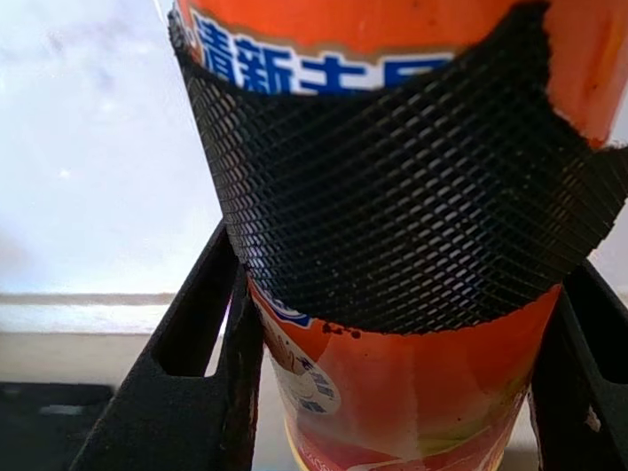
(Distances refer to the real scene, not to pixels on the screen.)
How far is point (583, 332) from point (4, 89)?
14.95 inches

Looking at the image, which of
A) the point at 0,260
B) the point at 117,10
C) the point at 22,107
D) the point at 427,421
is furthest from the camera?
the point at 0,260

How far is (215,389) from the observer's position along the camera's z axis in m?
0.085

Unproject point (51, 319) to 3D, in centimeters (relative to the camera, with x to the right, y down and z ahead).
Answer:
(-24.6, 7.9, 54.8)

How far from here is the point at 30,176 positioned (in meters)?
0.427

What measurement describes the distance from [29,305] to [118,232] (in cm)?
14.6

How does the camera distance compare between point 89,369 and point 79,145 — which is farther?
point 89,369

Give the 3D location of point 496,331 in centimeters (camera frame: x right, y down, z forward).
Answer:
(2.6, 1.4, 8.2)

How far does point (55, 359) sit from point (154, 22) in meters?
0.353

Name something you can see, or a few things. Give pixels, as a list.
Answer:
- black mesh sleeve (404, 200)
- bottle (404, 15)

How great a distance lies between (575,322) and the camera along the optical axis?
0.310ft

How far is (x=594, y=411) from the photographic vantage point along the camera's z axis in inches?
3.20

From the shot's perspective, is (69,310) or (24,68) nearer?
(24,68)

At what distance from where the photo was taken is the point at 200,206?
432 mm

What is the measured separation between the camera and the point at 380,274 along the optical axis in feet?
0.238

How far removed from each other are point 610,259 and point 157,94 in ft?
1.111

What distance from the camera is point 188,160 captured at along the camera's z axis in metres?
0.397

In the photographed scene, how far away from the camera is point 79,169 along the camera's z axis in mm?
417
